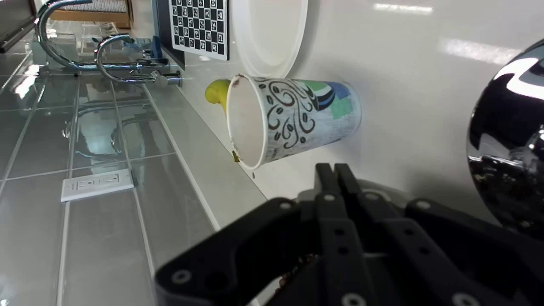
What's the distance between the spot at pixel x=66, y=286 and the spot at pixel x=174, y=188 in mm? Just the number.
219
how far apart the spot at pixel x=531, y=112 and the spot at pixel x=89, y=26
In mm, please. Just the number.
2286
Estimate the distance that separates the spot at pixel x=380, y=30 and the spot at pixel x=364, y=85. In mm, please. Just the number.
51
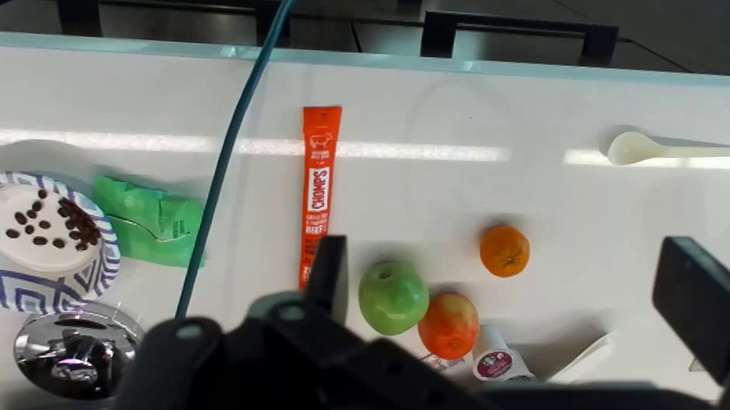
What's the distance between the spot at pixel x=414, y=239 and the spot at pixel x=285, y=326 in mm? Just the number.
487
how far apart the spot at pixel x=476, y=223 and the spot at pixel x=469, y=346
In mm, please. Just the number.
137
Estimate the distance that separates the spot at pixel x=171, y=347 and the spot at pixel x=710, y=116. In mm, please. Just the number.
596
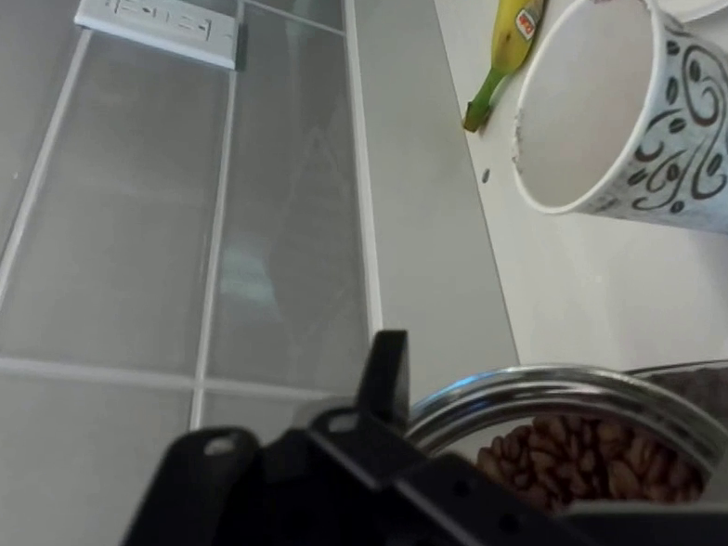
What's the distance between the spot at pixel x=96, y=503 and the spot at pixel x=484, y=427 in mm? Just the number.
194
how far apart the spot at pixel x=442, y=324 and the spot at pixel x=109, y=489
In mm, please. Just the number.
218
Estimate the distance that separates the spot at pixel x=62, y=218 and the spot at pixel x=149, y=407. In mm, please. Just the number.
128
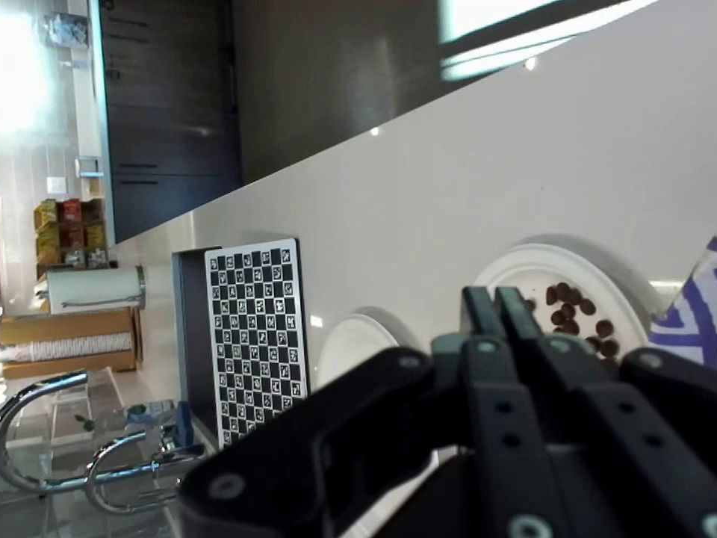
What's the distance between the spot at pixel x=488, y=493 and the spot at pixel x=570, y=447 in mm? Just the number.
32
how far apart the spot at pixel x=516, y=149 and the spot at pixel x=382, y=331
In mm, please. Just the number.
203
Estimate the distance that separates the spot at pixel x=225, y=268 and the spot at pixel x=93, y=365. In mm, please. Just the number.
1582
